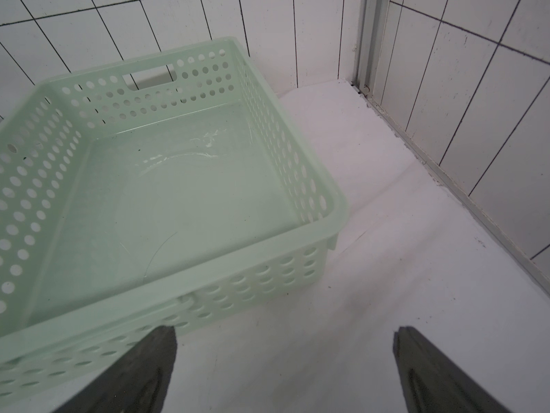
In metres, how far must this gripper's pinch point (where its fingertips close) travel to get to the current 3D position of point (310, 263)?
0.062

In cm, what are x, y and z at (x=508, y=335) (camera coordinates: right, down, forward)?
(15.0, 7.7, 13.9)

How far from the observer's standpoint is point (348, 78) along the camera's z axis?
42.8 cm

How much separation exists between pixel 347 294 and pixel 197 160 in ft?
0.756

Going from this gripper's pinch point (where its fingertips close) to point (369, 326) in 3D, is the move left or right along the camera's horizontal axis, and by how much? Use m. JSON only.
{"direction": "right", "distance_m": 0.059}

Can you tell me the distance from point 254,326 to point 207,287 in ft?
0.180

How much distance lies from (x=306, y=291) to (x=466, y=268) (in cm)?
12.5

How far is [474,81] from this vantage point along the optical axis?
9.19 inches

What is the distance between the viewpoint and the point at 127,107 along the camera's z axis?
0.342m

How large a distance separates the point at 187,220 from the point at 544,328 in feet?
0.939

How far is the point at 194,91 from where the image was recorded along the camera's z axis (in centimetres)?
35.2

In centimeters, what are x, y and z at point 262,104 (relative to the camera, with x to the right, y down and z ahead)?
(-1.2, -9.9, 24.2)

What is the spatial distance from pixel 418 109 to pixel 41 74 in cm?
54.4

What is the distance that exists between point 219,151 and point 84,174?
0.174 meters

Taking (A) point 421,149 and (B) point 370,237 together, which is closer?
(B) point 370,237

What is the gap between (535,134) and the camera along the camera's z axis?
188mm

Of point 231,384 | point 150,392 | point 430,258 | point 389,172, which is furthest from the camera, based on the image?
point 389,172

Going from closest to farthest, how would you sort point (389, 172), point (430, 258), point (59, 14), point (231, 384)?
point (231, 384)
point (430, 258)
point (389, 172)
point (59, 14)

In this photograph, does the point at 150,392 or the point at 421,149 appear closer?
the point at 150,392

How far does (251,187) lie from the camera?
0.257 m

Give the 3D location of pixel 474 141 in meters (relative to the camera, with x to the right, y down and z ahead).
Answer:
(0.224, -0.067, 0.246)

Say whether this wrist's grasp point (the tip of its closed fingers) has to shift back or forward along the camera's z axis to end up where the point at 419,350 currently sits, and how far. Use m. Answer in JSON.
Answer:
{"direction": "back", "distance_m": 0.017}

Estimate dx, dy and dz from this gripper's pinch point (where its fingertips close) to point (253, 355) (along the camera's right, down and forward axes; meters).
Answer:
(-0.020, 0.042, 0.061)

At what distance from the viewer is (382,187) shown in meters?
0.233

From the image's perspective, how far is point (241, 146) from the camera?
0.305 m

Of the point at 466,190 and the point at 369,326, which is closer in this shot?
the point at 369,326

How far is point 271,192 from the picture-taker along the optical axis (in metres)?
0.248
